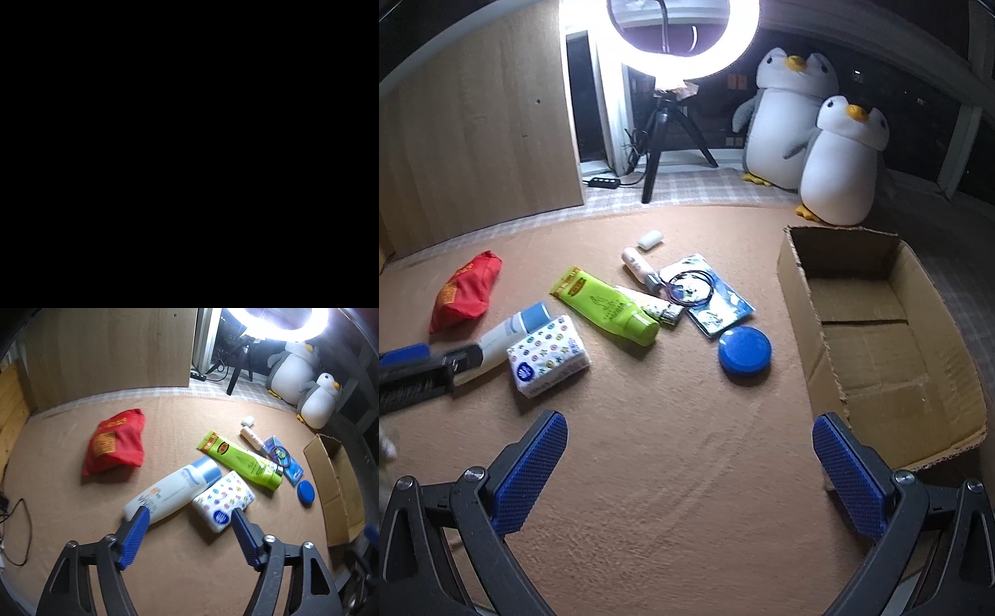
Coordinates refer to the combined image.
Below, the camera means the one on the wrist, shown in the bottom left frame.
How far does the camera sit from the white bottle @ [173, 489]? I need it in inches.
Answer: 7.3 inches
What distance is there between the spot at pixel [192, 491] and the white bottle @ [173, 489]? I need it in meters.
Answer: 0.025 meters
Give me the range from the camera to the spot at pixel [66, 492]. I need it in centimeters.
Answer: 18.5 centimeters
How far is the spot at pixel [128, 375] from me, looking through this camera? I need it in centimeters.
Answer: 30.3 centimeters
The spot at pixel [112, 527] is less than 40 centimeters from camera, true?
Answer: yes
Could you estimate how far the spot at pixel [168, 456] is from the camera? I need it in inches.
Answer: 9.5 inches
